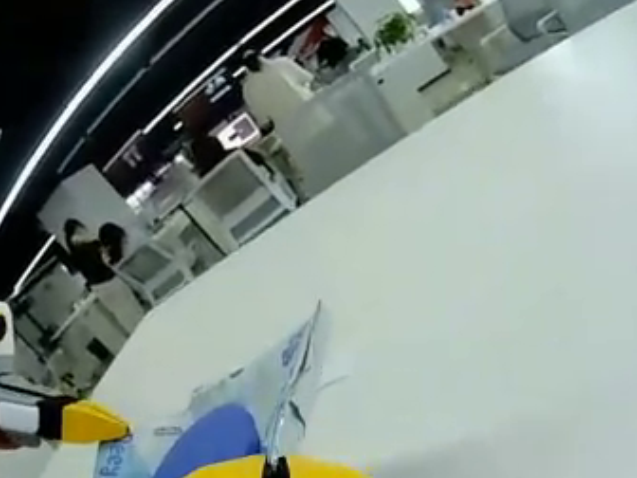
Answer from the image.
Question: How much more distant than point (560, 154) is point (304, 179)? Use m.
Answer: 1.14 metres.

Question: How much more distant than point (54, 317) is point (133, 93)? Use m.
Answer: 0.76 metres.

Question: How much more distant than point (476, 232) is point (217, 173)? Use m.
Answer: 2.09 metres.

Question: Is point (48, 368) less than 8.6 metres from the camera? Reply YES or NO.
Answer: YES.

Question: What's the straight distance from point (304, 179) over to point (476, 232)? Use m.
Answer: 1.18 metres.

